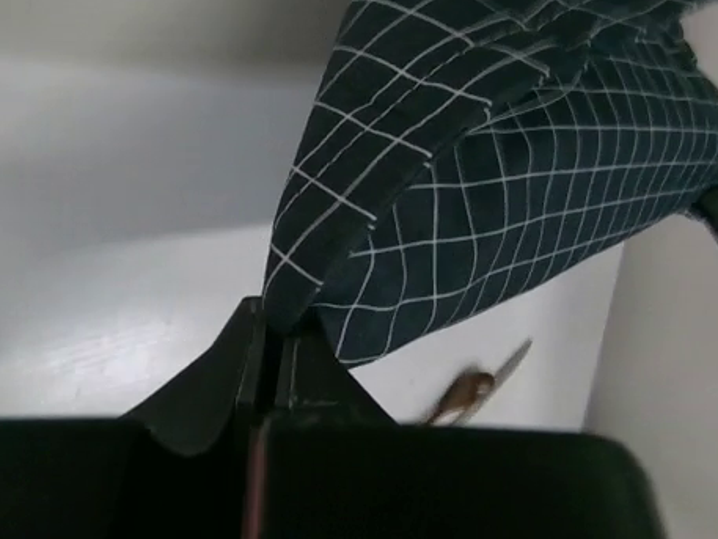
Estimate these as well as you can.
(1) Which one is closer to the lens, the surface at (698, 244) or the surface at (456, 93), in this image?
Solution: surface at (456, 93)
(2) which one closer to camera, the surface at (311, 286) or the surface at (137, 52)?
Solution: surface at (311, 286)
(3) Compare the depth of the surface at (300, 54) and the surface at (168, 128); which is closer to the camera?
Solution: surface at (168, 128)
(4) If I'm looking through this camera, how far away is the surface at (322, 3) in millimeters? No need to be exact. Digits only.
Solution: 313
